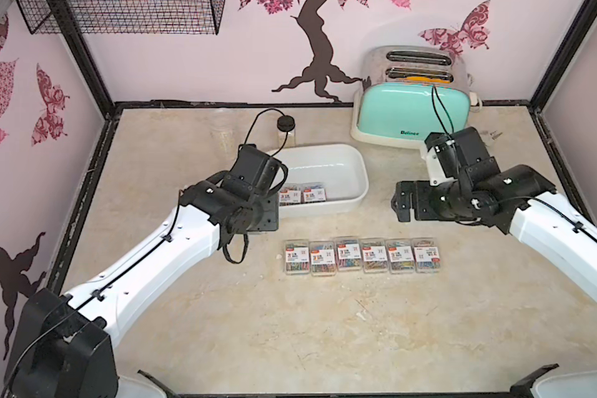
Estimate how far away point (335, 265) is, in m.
0.919
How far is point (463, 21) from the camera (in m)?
1.101
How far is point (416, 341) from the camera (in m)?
0.846
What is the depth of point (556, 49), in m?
1.144
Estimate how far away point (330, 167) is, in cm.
110.7
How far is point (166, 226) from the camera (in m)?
0.537
